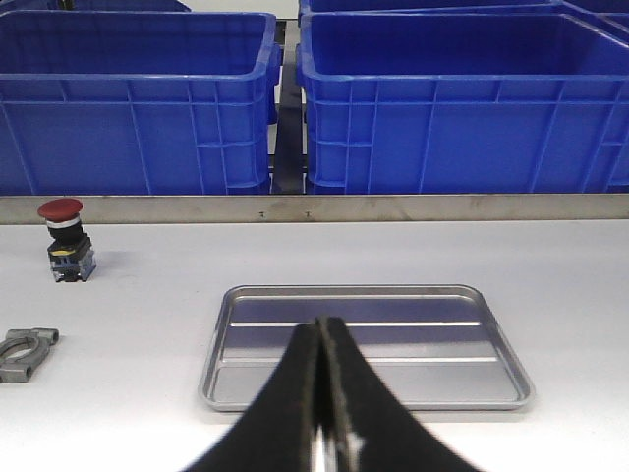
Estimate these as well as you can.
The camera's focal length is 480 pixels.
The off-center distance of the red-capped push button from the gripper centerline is 24 centimetres left.
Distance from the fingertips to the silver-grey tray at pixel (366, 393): 4 centimetres.
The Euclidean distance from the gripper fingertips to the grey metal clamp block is 36 centimetres.
